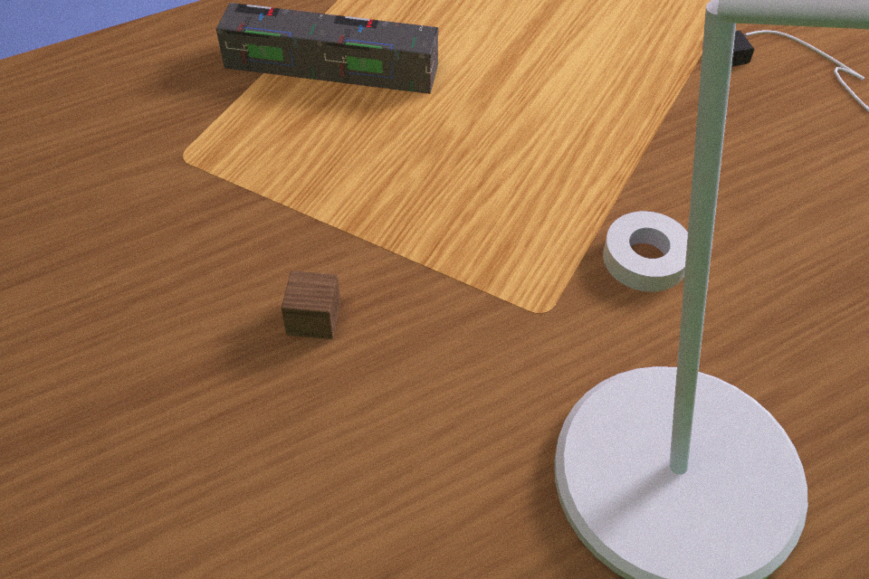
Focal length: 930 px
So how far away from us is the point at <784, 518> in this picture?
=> Approximately 587 mm
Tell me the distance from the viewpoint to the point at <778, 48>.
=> Approximately 904 mm
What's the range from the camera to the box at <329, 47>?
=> Approximately 834 mm
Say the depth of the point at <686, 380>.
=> Approximately 530 mm
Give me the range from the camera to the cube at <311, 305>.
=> Approximately 665 mm
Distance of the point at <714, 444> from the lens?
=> Approximately 619 mm
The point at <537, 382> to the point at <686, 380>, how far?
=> Approximately 156 mm
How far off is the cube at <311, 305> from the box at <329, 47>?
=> Approximately 284 mm
